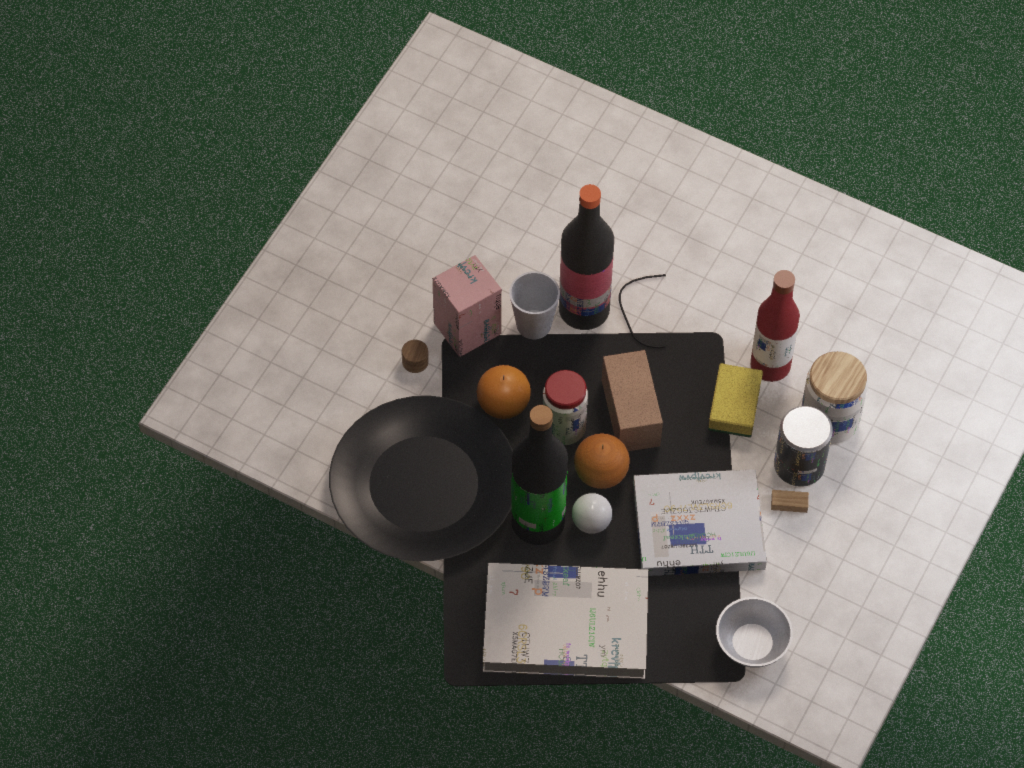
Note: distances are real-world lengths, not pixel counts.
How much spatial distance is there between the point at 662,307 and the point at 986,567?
956 mm

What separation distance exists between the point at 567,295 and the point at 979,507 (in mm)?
665

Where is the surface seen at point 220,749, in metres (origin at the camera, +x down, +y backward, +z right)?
(0.599, -4.650, -0.478)

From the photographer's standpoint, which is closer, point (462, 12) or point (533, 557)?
point (533, 557)

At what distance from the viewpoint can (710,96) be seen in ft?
17.493

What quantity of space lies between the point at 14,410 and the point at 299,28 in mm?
965

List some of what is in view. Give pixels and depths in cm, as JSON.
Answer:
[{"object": "bottle", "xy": [776, 330], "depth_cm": 402.0}]

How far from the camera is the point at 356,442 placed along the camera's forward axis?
4062 millimetres

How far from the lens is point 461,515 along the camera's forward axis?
158.15 inches

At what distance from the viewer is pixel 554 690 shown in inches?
185.34

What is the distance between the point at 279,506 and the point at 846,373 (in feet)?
4.133

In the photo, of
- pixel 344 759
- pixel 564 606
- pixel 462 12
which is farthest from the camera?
pixel 462 12

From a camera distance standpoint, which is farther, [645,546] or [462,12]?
[462,12]

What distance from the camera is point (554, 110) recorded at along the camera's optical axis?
14.392 ft

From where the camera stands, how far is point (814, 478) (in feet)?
13.240

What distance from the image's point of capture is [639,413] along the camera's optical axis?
13.218 ft

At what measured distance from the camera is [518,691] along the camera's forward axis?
15.441ft

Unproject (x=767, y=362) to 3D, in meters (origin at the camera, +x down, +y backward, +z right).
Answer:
(-0.031, -4.096, 0.369)
